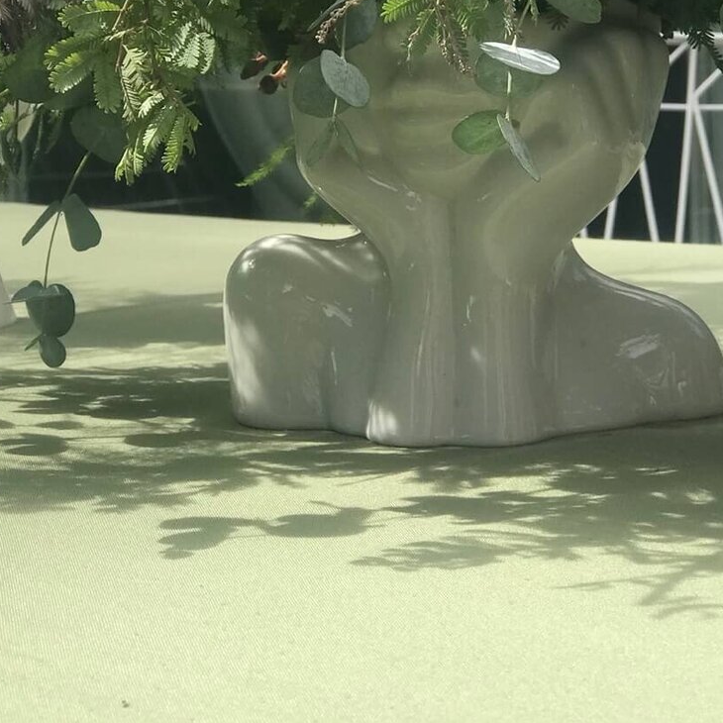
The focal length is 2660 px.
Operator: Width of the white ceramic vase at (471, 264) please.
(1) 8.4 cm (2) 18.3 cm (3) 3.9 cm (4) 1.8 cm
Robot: 2
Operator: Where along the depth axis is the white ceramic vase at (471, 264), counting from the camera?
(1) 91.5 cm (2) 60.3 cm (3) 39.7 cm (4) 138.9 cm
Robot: 1
